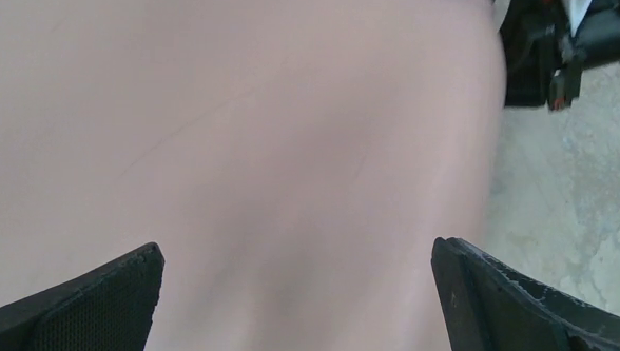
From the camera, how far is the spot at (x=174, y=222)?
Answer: 23.0 cm
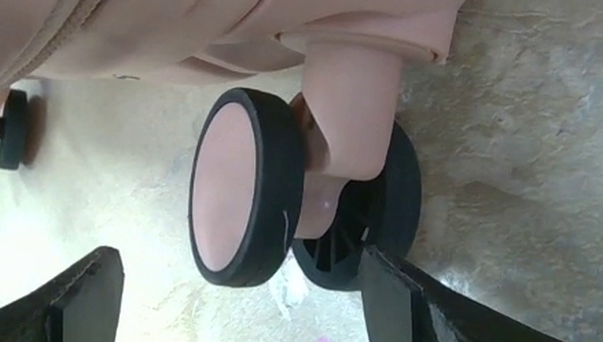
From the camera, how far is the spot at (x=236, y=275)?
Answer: 14.7 cm
